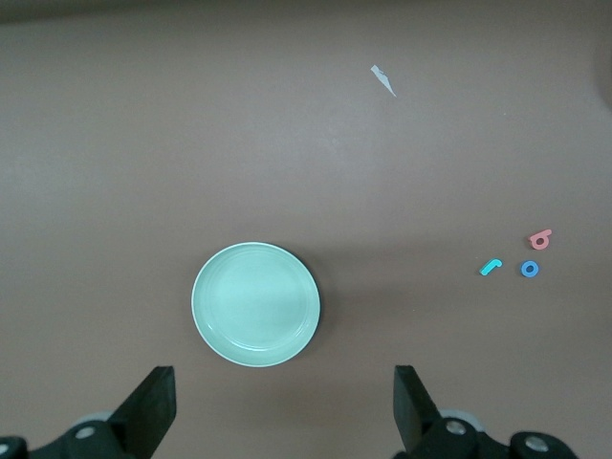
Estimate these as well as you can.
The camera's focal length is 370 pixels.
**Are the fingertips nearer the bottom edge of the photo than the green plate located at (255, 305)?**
Yes

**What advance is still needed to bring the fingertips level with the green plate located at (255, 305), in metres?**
Around 0.416m

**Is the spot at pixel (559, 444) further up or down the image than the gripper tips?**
Down

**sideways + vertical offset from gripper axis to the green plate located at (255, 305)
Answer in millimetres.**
75mm left; 88mm down

